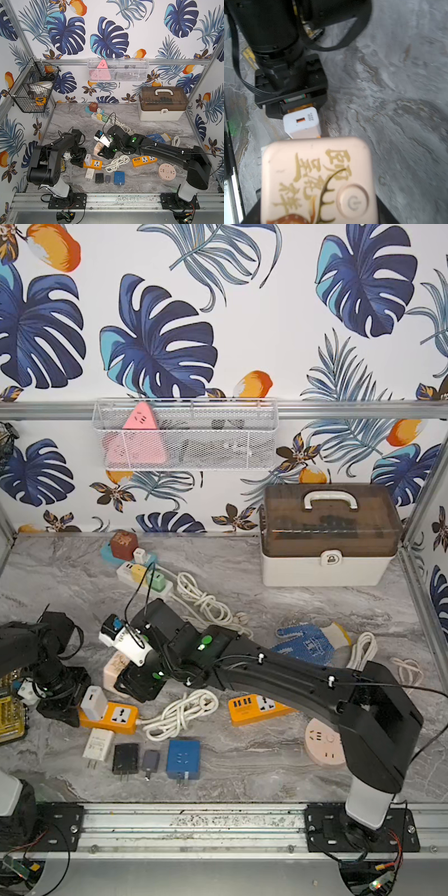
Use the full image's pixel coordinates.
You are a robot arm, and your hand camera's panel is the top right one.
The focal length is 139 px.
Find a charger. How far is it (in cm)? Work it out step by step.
Pixel: (302, 122)
Endpoints: (283, 127), (319, 121)
Span in the image = sqrt((319 - 283)^2 + (127 - 121)^2) = 36 px
True span ≈ 5.0 cm
Distance = focal length * true span / span in the image = 139 * 5.0 / 36 = 19.3 cm
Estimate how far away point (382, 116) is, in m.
0.263
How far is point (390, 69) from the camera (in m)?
0.288
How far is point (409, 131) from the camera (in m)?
0.249
